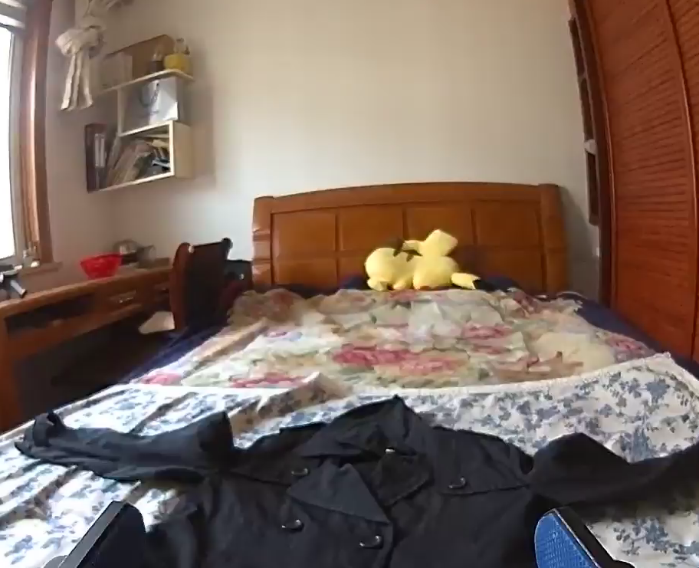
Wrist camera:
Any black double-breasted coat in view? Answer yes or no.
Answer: yes
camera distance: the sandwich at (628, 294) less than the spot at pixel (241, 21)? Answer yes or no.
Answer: not found
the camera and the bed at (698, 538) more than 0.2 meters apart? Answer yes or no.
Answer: yes
